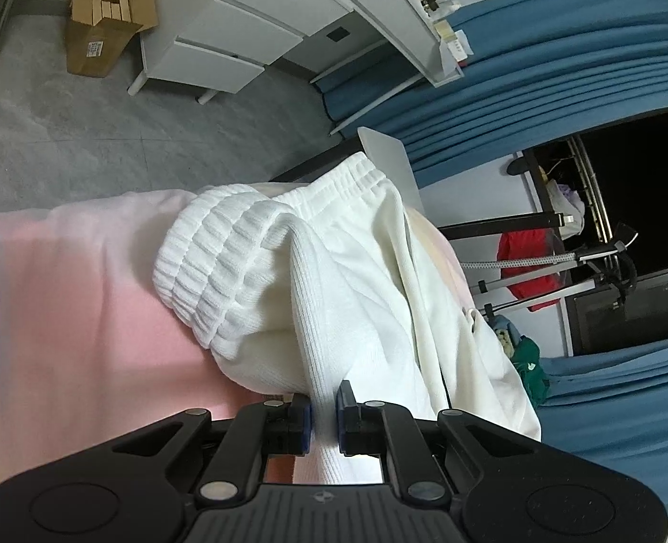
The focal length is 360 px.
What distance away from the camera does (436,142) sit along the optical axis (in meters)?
1.696

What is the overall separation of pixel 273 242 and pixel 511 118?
1779mm

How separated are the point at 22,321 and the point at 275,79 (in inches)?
69.85

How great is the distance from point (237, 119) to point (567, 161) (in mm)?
2156

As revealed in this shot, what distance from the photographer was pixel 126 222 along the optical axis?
194 millimetres

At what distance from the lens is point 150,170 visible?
3.046 ft

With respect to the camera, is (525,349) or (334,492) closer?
(334,492)

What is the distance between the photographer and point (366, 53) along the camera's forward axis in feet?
5.513

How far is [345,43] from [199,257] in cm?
188.5

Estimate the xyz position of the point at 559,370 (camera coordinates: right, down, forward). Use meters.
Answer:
(1.224, 0.506, 1.592)

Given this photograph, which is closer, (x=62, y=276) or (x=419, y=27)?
(x=62, y=276)

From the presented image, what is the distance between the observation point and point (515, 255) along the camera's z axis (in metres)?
1.319

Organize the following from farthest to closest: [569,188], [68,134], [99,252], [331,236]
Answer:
[569,188], [68,134], [331,236], [99,252]

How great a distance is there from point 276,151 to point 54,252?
1.386m

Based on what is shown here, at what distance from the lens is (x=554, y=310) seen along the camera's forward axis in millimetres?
1640

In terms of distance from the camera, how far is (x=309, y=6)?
0.762 m

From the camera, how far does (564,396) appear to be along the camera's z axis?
1.579 metres

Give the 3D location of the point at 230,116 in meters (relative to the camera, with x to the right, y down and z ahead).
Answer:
(-0.398, -0.611, 1.260)

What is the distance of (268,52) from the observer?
37.03 inches

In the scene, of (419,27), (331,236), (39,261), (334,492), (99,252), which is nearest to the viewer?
(334,492)

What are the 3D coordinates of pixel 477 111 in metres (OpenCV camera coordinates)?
(0.722, -0.821, 1.568)

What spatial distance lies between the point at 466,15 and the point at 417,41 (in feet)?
2.434
